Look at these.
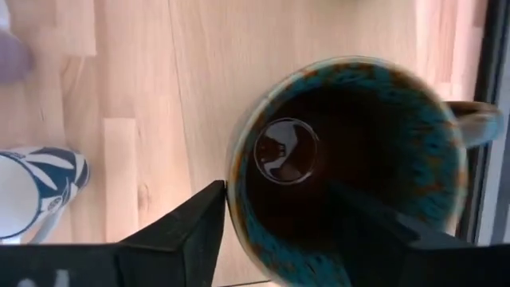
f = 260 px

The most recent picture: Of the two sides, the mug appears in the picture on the left.
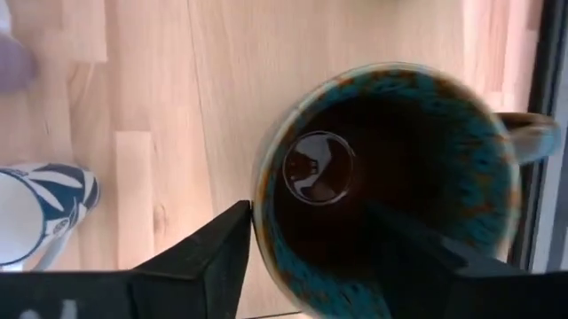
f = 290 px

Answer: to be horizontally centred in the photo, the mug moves right.
